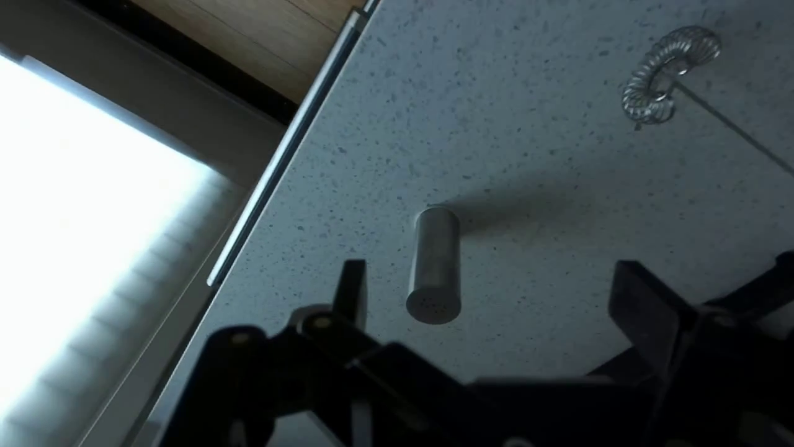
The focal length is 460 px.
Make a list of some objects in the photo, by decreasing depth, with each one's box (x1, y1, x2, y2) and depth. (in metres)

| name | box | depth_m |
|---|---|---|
| silver metal cylinder | [406, 207, 461, 324] | 0.258 |
| metal spring whisk | [622, 26, 721, 124] | 0.230 |

